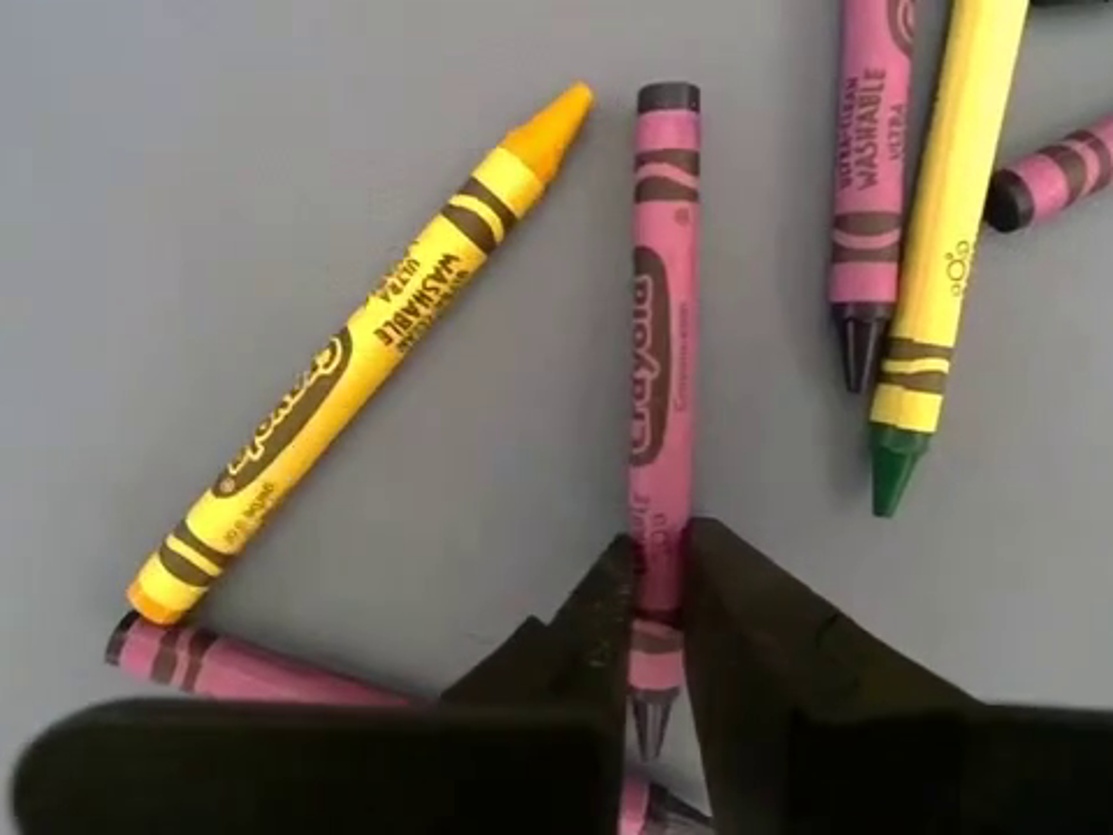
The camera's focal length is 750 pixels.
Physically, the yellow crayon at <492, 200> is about 0.09 m in length.
